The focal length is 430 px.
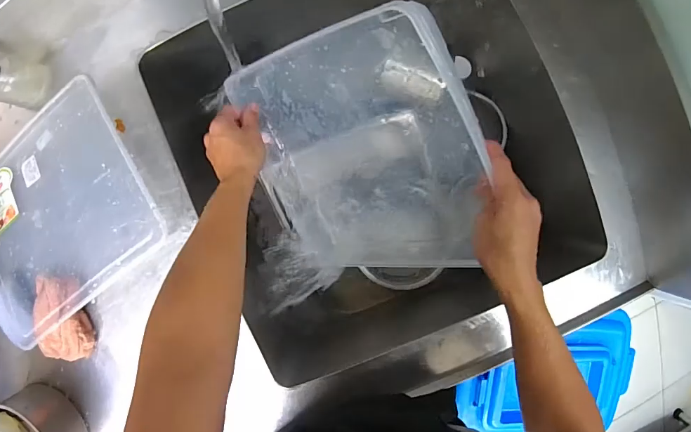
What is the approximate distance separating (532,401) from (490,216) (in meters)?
0.192

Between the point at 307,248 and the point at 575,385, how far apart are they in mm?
394

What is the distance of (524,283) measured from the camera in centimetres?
38.4

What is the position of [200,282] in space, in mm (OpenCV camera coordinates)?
(-127, 56, 361)

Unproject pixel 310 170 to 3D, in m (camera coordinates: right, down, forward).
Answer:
(-0.049, -0.065, 0.612)

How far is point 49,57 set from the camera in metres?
0.498

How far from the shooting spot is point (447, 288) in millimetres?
850

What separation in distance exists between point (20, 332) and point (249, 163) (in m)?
0.411

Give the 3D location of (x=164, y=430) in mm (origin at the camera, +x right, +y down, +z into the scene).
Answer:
(-125, 144, 251)

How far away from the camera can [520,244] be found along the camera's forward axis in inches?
15.13

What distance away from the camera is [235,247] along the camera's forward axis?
1.398 ft

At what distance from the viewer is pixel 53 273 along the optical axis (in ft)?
1.605

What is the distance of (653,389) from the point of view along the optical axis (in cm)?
149.1

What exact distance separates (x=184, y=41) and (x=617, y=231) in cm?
68.2

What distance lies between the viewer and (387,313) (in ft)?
2.536

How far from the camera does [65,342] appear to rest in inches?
19.03

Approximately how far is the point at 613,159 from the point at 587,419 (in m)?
0.369
